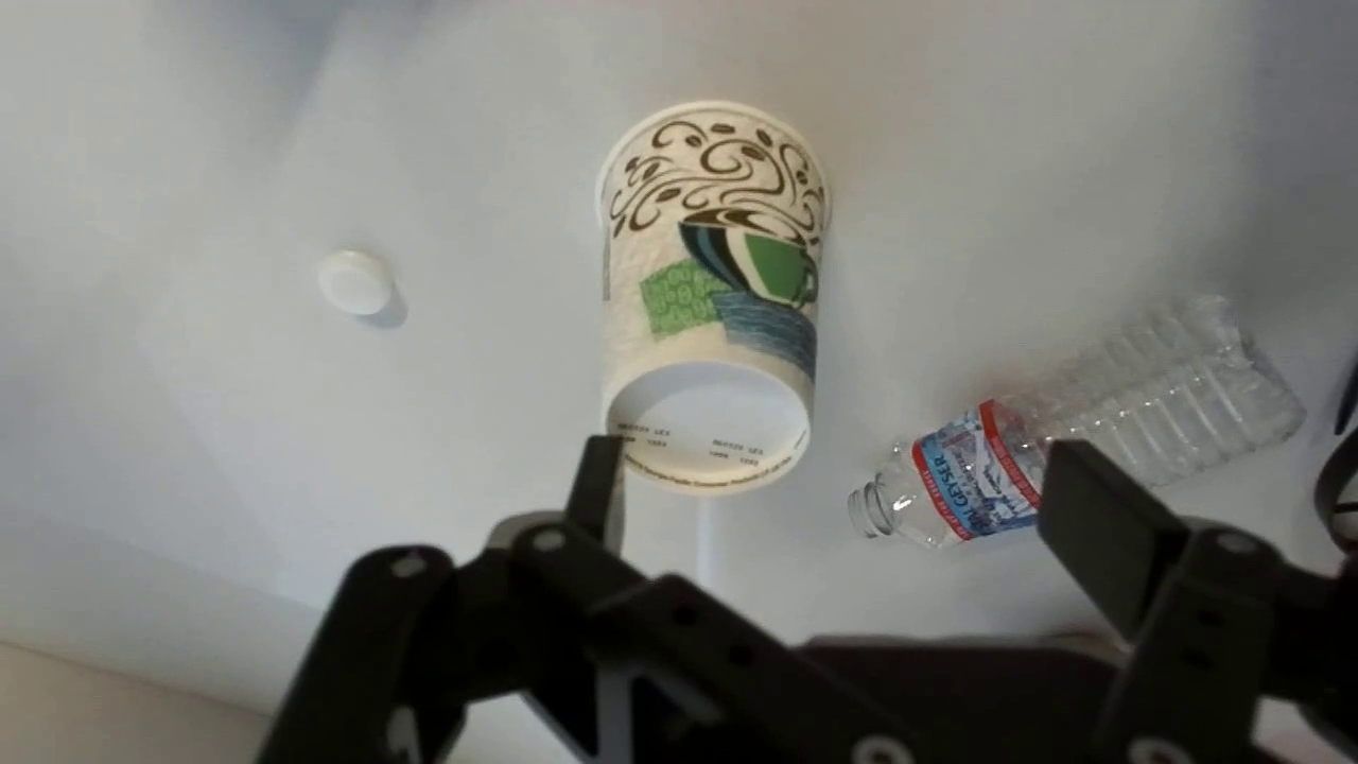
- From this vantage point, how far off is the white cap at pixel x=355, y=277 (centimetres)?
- Approximately 32.3 cm.
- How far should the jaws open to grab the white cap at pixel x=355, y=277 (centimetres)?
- Approximately 3.0 cm.
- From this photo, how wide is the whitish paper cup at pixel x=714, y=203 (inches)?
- Approximately 2.5 in.
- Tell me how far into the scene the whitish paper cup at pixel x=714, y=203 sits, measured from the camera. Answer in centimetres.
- Approximately 23.6 cm.
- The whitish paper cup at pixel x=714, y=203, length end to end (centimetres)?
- Approximately 13.3 cm.
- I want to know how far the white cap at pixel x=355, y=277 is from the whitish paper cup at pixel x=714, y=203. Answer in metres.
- Approximately 0.170 m.
